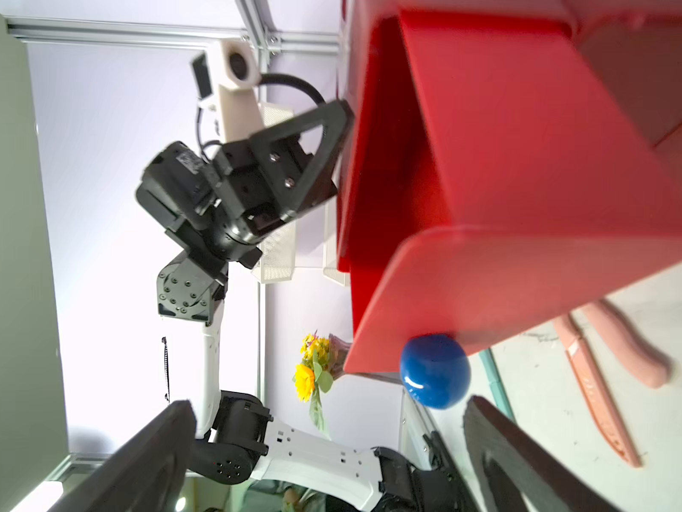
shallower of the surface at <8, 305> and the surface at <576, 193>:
surface at <576, 193>
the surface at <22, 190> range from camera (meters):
0.611
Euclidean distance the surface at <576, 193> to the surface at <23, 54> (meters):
1.027
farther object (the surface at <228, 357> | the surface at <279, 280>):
surface at <228, 357>
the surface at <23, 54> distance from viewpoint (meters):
0.598
